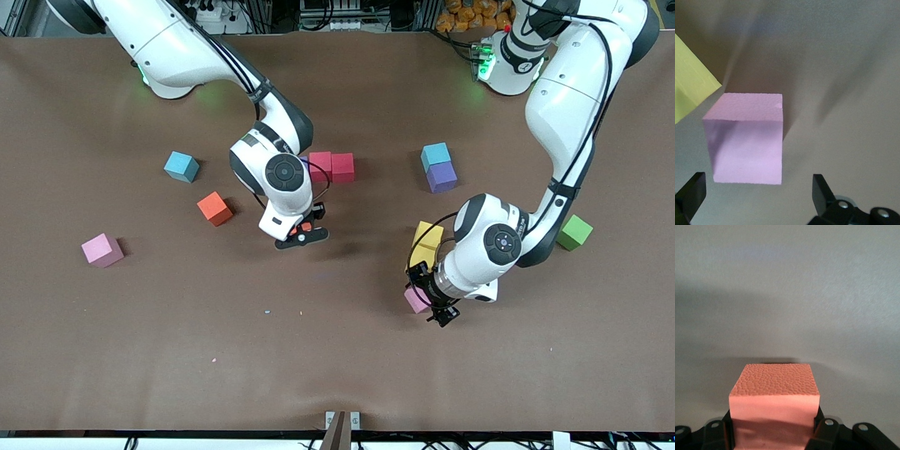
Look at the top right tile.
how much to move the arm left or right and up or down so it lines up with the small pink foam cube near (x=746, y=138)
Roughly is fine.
left 8 millimeters, up 47 millimeters
